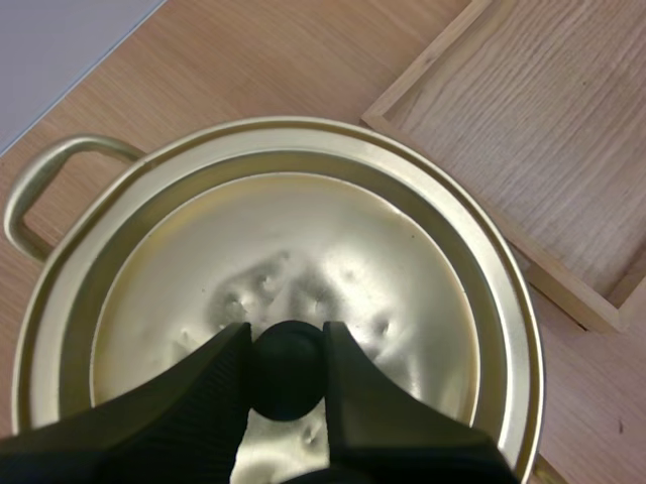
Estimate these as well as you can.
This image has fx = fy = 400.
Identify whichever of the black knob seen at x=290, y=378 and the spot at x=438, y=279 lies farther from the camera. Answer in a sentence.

The spot at x=438, y=279 is farther.

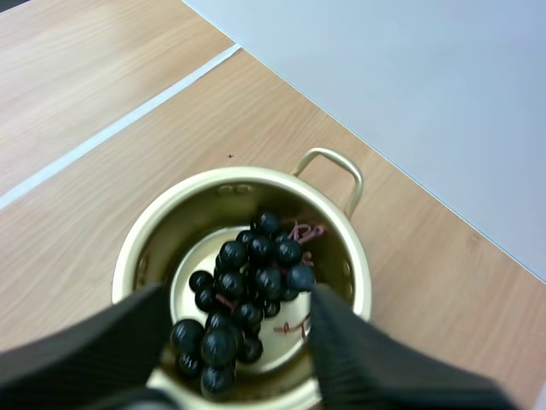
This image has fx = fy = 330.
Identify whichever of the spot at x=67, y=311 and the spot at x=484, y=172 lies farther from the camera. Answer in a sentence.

The spot at x=484, y=172 is farther.

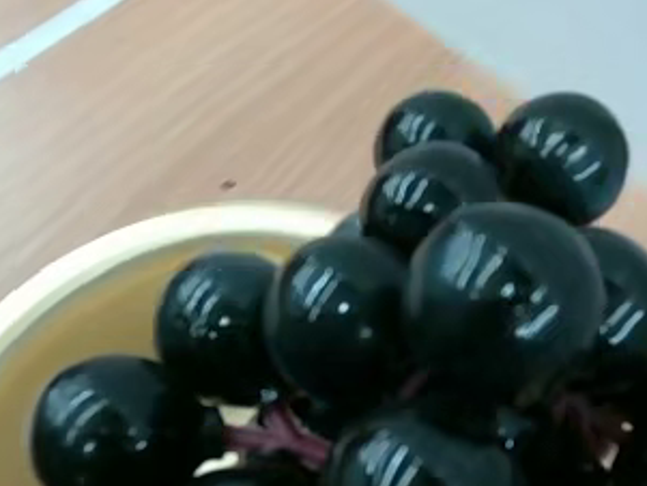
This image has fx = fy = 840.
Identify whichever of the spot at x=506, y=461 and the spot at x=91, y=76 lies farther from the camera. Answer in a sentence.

The spot at x=91, y=76 is farther.

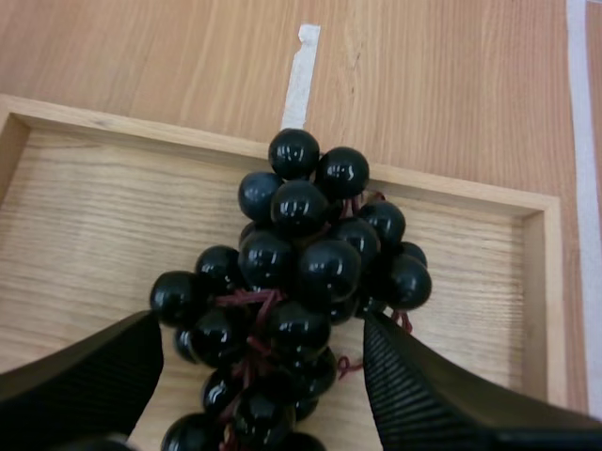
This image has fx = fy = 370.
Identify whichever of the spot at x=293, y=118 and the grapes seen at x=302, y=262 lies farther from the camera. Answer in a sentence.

The spot at x=293, y=118 is farther.

